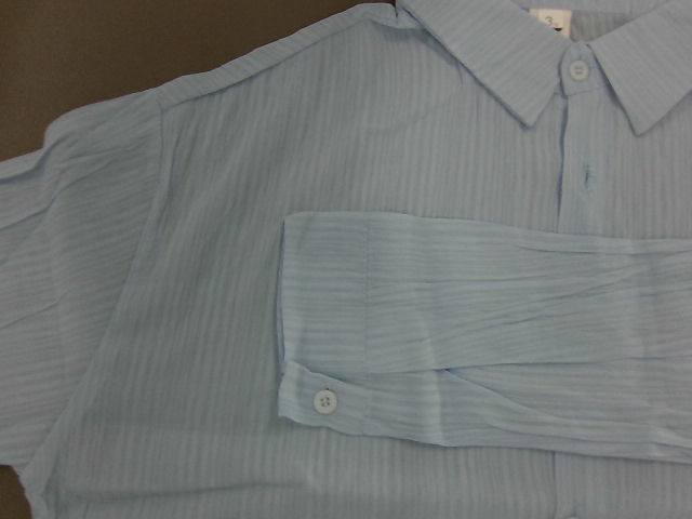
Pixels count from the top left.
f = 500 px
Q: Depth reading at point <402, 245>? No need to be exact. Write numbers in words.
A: twenty-eight centimetres
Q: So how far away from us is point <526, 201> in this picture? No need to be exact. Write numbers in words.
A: twenty-nine centimetres
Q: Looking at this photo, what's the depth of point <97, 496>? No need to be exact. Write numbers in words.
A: twenty-six centimetres
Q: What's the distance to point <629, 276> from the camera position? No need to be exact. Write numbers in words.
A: twenty-eight centimetres
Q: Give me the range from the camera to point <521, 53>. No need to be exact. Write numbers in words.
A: thirty centimetres
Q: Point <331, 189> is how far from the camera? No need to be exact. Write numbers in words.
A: twenty-nine centimetres
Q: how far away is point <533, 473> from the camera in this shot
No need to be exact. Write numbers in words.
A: twenty-six centimetres
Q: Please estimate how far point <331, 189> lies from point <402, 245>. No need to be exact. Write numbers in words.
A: five centimetres
